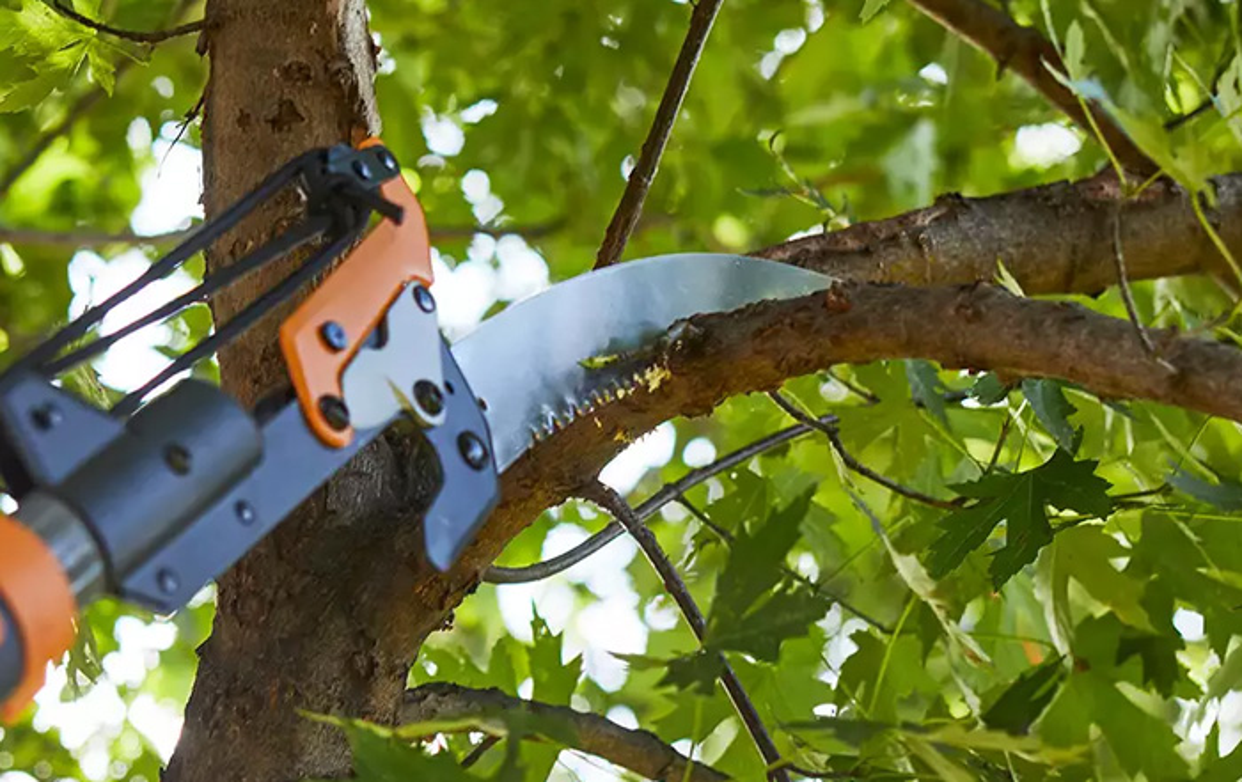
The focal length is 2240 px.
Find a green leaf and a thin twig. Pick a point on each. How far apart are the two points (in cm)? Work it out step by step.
Green leaf: pixel (1017, 513), depth ≈ 102.5 cm
Thin twig: pixel (643, 509), depth ≈ 111.0 cm
Offset in the image plane ≈ 17.0 cm
Depth offset = 111.0 - 102.5 = 8.5 cm
Distance = sqrt(offset in the image plane^2 + depth offset^2) = sqrt(17.0^2 + 8.5^2) = 19.0 cm
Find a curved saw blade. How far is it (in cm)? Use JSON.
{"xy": [595, 328], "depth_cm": 99.5}
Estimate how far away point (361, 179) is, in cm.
90.6
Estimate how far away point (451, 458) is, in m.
0.896
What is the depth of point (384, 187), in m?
0.914
